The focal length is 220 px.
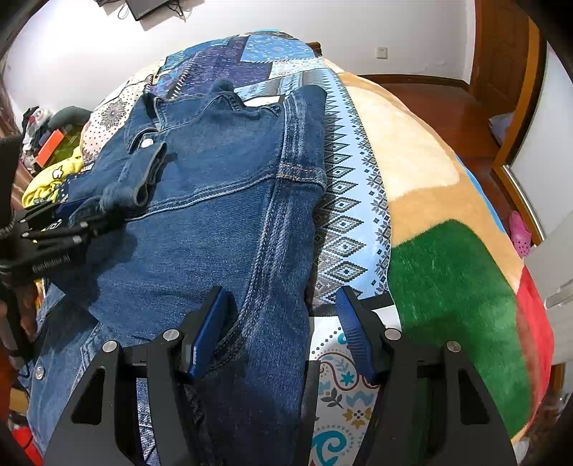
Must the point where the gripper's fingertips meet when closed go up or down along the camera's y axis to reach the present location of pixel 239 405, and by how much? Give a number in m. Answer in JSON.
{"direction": "down", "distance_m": 0.039}

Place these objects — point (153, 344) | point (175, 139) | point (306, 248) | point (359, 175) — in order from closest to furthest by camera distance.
point (153, 344) < point (306, 248) < point (359, 175) < point (175, 139)

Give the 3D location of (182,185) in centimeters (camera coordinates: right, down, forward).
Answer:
(-8.1, -4.3, 16.4)

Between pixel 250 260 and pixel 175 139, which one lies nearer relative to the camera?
pixel 250 260

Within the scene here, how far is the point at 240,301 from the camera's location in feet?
0.337

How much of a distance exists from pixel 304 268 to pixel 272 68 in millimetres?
466

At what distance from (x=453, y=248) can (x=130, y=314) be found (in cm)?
20.3

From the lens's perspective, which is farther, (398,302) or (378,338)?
(398,302)

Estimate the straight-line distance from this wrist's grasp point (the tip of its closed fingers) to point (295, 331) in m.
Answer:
0.032

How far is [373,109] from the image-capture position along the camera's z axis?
6.98 inches

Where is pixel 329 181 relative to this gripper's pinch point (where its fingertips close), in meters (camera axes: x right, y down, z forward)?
(0.032, -0.075, 0.012)

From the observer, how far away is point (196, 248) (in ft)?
0.415

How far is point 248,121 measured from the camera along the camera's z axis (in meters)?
0.202

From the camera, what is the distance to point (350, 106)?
0.184 m

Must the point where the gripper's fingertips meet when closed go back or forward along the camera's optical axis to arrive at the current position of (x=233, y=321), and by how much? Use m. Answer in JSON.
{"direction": "back", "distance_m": 0.031}

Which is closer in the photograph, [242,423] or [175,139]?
[242,423]

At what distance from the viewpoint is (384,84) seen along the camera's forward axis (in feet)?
3.728

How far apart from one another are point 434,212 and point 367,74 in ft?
5.249

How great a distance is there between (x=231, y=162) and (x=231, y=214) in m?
0.056

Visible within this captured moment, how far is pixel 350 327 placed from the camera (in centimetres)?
8.6

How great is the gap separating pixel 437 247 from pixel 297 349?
0.093 metres

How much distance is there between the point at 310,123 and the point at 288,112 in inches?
0.79

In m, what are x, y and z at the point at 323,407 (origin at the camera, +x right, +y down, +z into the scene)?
(0.020, 0.080, 0.079)

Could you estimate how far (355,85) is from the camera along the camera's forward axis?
213 mm

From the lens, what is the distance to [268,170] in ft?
0.413

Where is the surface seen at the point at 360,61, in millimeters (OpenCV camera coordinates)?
(531, -1184, 1038)

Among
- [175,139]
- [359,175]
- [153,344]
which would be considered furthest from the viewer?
[175,139]
